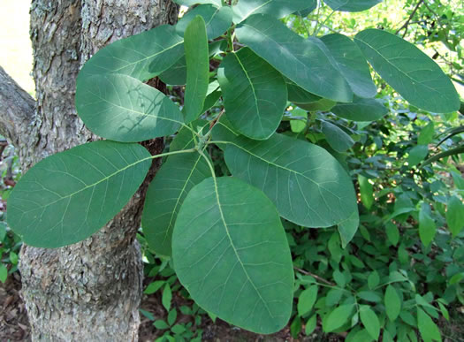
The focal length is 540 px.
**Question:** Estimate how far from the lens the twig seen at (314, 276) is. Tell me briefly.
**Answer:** Depth: 579 millimetres.

